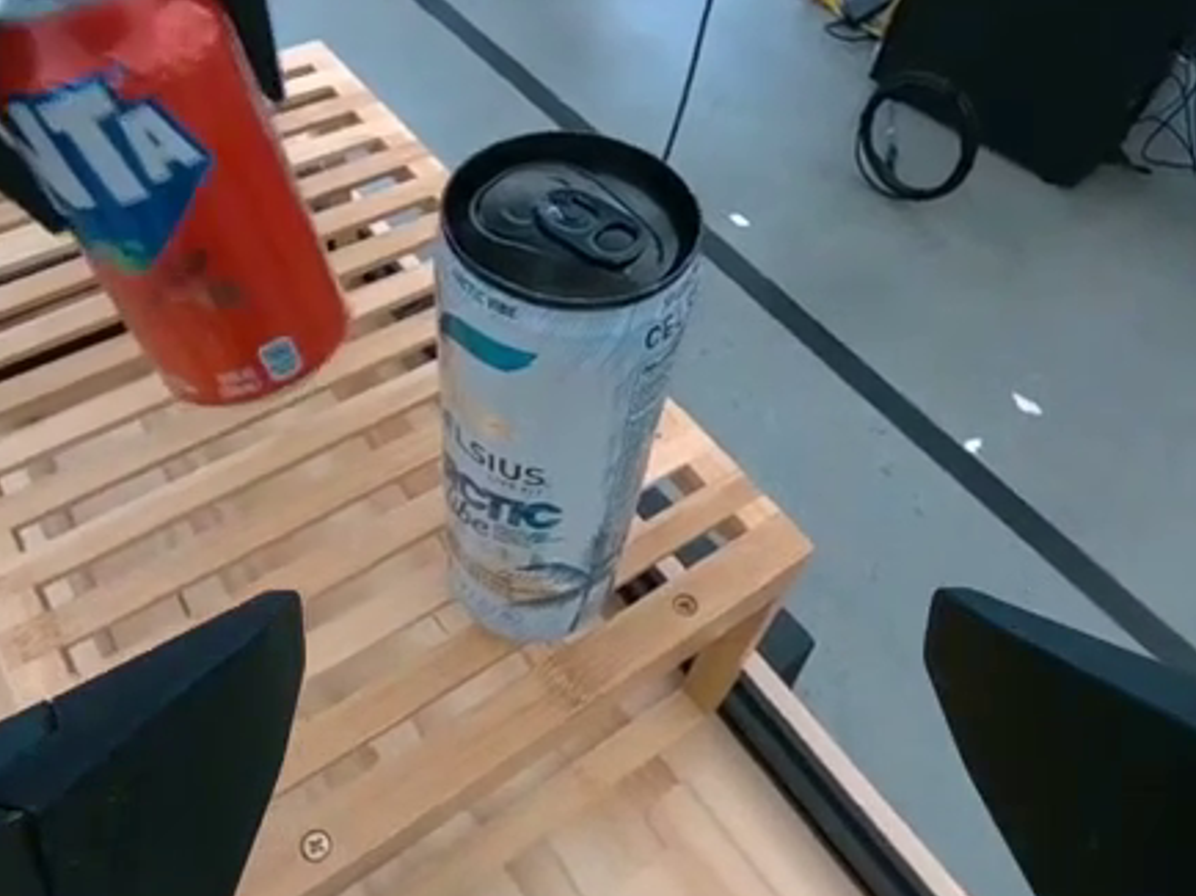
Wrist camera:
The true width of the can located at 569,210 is 2.0 inches.
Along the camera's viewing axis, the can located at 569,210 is 7.4 inches out.
